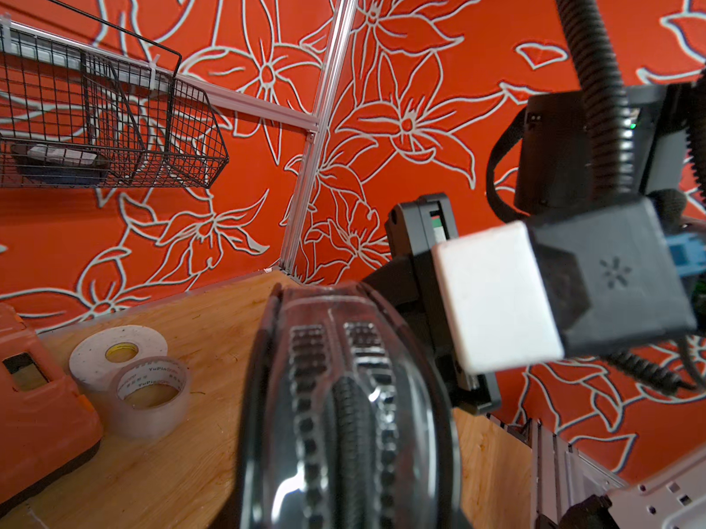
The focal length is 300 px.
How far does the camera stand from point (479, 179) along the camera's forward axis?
0.62 m

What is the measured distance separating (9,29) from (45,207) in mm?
213

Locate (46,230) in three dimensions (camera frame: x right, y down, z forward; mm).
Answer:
(-455, -48, 433)

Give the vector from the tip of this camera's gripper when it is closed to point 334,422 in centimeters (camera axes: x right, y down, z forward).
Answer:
(-0.3, -1.9, -3.7)

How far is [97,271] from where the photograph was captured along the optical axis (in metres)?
0.51

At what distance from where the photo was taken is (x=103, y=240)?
500 mm

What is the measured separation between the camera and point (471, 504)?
454 millimetres

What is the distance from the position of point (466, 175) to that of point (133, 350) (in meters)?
0.69

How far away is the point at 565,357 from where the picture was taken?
62 millimetres

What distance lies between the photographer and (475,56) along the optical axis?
583mm

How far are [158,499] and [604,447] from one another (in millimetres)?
769

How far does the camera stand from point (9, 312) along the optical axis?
406mm

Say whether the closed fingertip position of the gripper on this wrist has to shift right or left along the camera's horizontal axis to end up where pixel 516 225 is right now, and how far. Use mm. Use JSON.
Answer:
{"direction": "right", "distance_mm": 37}

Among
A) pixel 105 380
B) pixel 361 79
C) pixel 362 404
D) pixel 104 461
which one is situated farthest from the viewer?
pixel 361 79

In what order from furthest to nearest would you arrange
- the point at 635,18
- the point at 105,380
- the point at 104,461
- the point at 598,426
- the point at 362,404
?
1. the point at 598,426
2. the point at 635,18
3. the point at 105,380
4. the point at 104,461
5. the point at 362,404

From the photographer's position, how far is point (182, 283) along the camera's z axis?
0.67 metres

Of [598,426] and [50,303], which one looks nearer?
[50,303]

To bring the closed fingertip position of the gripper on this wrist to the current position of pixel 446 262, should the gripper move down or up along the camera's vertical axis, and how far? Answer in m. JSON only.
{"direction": "up", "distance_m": 0.048}

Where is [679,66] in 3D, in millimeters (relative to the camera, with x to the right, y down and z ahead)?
(495, -282, 446)

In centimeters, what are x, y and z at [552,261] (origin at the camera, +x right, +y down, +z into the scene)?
(4.2, -0.1, 6.3)

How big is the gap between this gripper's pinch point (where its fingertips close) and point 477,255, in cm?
6.5

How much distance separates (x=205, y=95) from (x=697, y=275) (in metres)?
0.56

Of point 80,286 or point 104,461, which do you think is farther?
point 80,286

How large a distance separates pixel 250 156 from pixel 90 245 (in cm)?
34.0

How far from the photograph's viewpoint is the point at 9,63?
329 mm

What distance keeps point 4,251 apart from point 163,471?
360 millimetres

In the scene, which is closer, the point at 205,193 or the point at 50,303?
the point at 50,303
